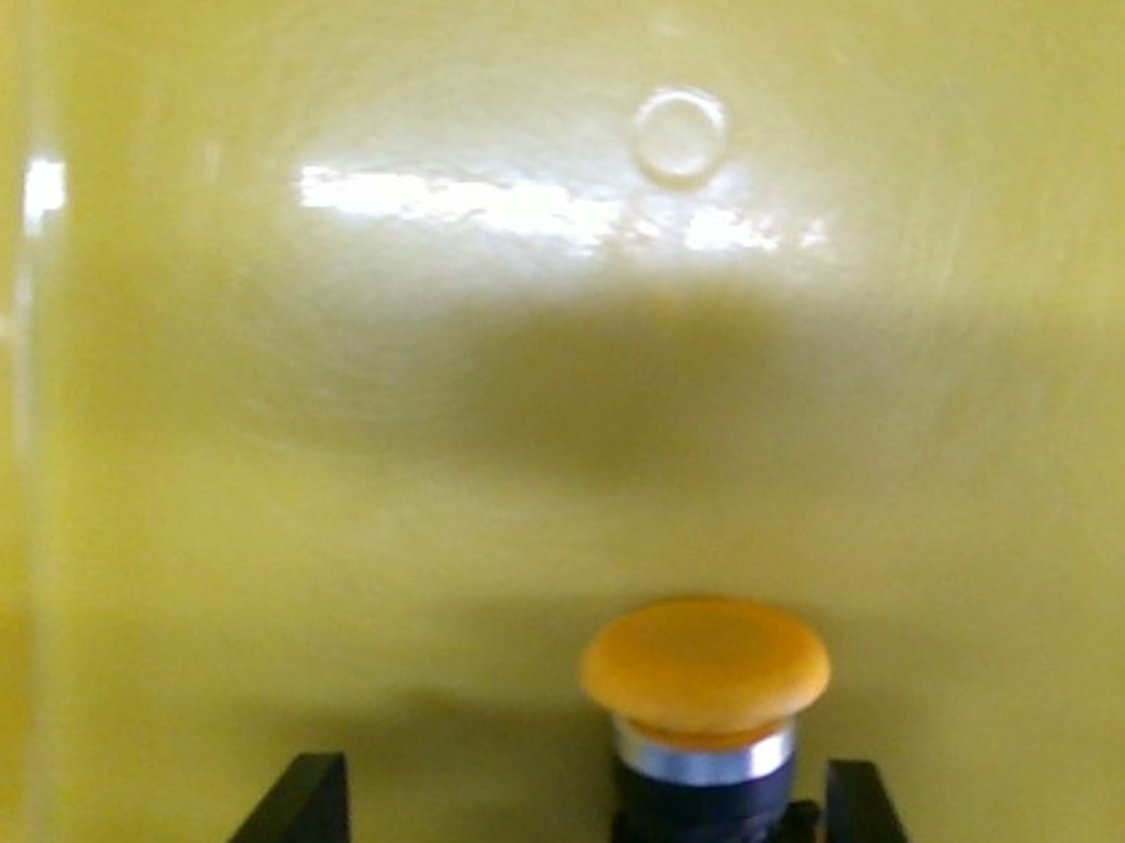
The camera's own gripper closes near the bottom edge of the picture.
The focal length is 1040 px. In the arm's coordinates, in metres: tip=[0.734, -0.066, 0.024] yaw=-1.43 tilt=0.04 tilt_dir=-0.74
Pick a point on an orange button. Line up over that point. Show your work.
Orange button: at (707, 675)
Going straight down, the gripper lands at: (596, 752)
Gap right in the image ≈ 0.018 m
Gap up in the image ≈ 0.022 m
Image right, in the arm's axes = (cos(yaw), sin(yaw)) = (cos(-1.43), sin(-1.43)) = (0.140, -0.990)
Image up, in the arm's axes = (-sin(yaw), cos(yaw)) = (0.990, 0.140)
Move = gap right × image right + gap up × image up = 0.018 × (0.140, -0.990) + 0.022 × (0.990, 0.140) = (0.024, -0.015) m
Goal = tip + move = (0.734, -0.066) + (0.024, -0.015) = (0.758, -0.081) m
Length of the move = √(0.024² + (-0.015)²) = 0.028 m
Lined up before the move (within 0.02 m)? 0.028 ≥ 0.02, so no
